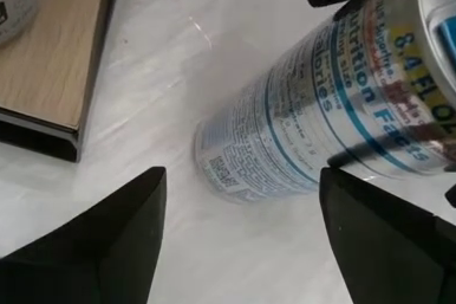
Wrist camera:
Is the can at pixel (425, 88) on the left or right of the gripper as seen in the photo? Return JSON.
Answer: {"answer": "right"}
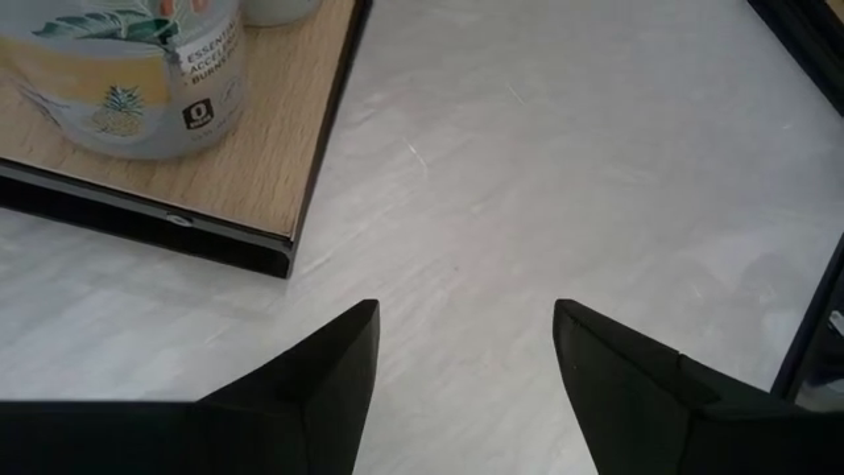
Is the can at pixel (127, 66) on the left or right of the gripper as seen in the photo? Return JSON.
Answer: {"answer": "left"}
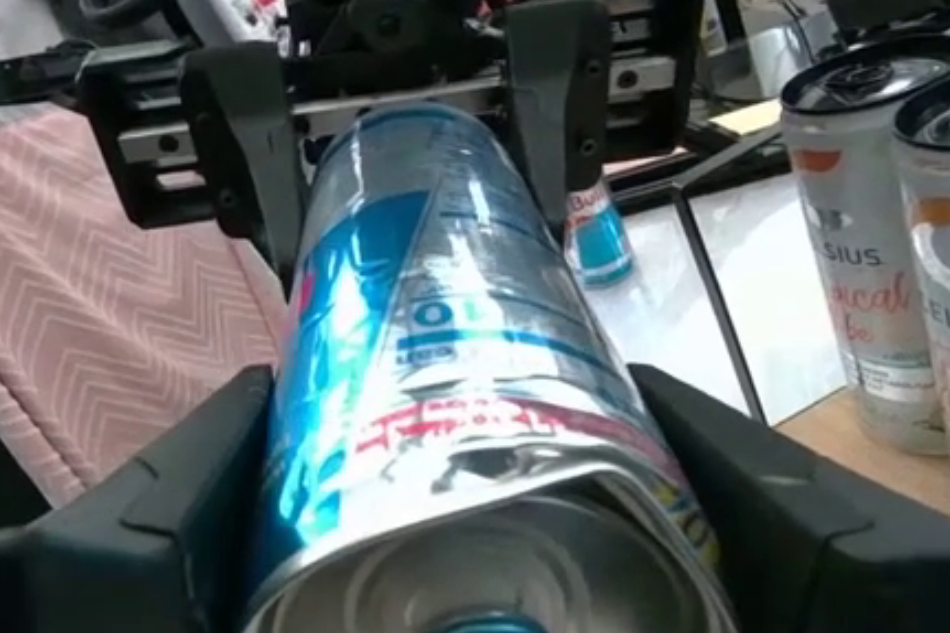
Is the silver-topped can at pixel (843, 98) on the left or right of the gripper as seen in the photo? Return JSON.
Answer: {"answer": "right"}
